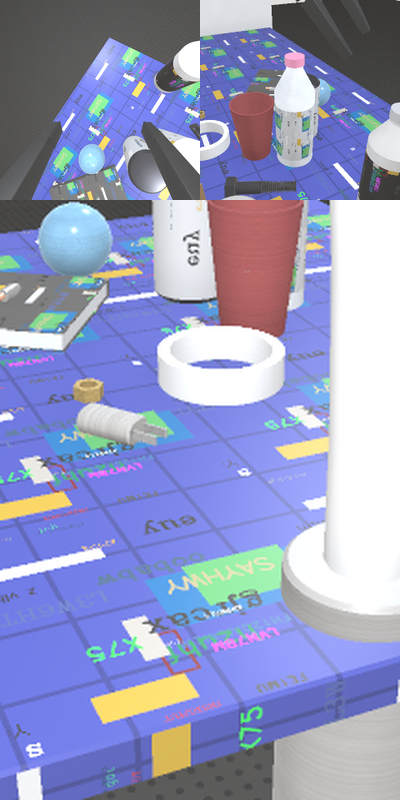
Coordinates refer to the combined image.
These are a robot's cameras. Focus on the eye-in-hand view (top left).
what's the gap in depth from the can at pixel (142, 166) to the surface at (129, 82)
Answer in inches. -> roughly 5.7 inches
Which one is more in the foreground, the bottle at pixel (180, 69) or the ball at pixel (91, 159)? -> the bottle
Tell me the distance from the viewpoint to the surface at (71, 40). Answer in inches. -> roughly 46.8 inches
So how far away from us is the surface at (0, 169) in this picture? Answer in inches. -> roughly 43.0 inches
